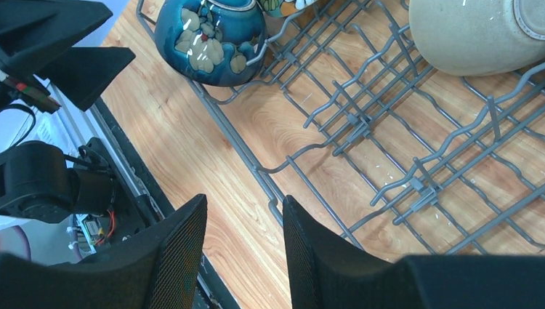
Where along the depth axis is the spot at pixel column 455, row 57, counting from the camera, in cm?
approx. 22.8 cm
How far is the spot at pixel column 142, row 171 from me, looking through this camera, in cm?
approx. 44.1 cm
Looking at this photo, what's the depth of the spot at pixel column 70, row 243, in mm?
approx. 477 mm
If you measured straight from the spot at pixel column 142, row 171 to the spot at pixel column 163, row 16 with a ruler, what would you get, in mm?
approx. 229 mm
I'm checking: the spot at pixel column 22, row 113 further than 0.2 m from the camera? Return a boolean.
true
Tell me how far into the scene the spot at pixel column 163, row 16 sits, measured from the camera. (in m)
approx. 0.297 m
